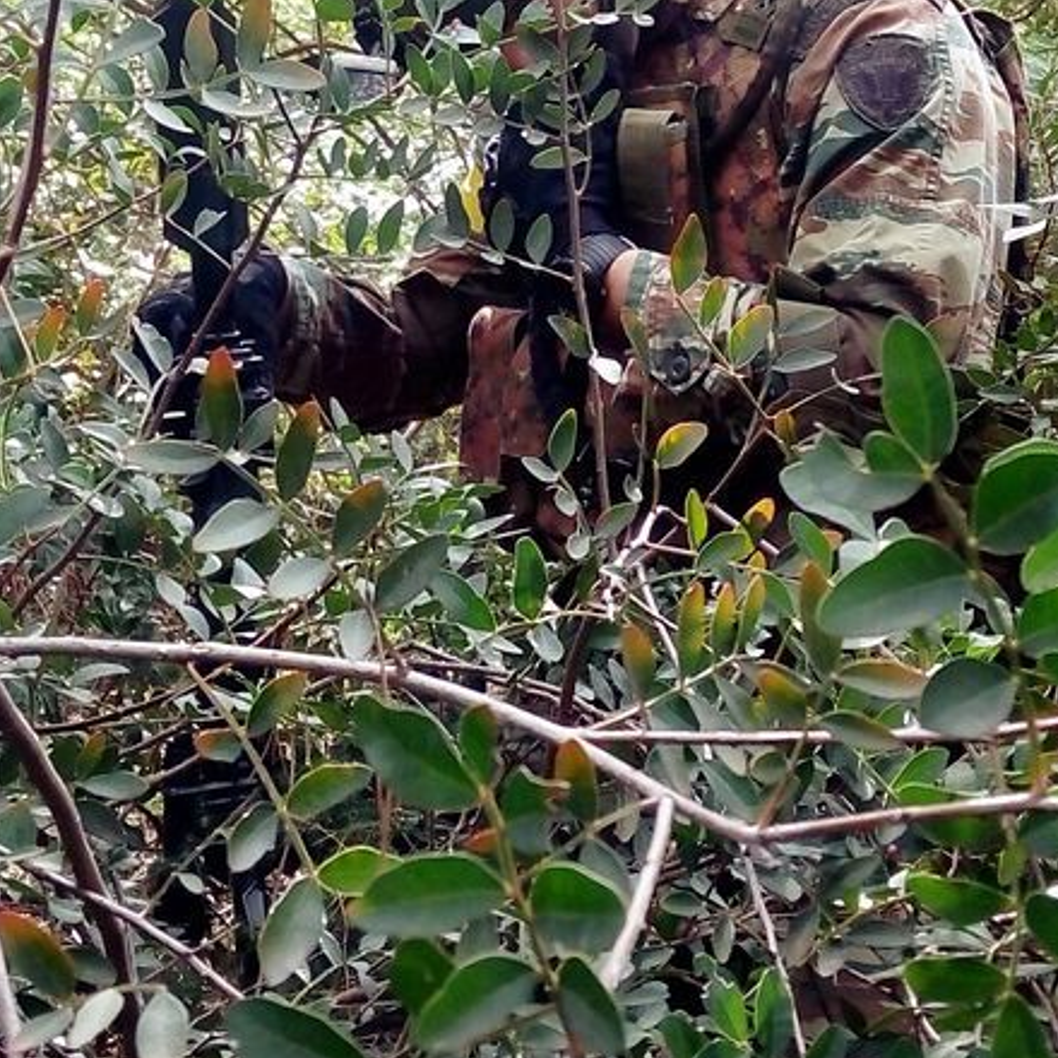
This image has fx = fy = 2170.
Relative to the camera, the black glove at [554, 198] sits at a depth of 5.7 ft.
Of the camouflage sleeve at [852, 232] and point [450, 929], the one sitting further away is the camouflage sleeve at [852, 232].
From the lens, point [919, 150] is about 5.3 ft away.
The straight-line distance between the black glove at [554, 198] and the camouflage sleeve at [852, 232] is 0.8 ft.
